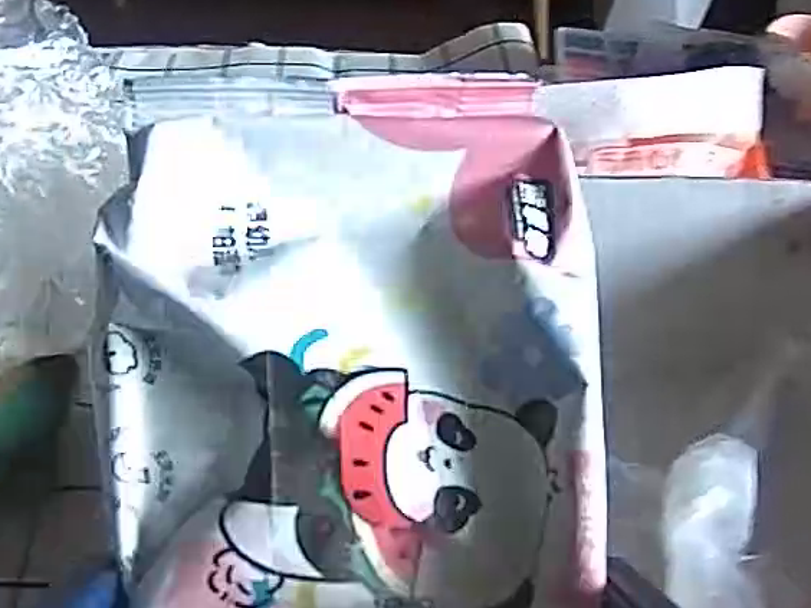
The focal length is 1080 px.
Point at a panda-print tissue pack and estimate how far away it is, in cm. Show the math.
Location: (350, 341)
Edge pixels: (113, 495), (603, 494)
Apparent size = sqrt((603 - 113)^2 + (495 - 494)^2) = 490 px
True size ≈ 7.0 cm
Distance = focal length * true size / apparent size = 1080 * 7.0 / 490 = 15.4 cm
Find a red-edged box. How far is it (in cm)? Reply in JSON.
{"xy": [772, 315], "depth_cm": 43.2}
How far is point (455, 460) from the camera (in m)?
0.155
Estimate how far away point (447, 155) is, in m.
0.182
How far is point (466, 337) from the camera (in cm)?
16.7
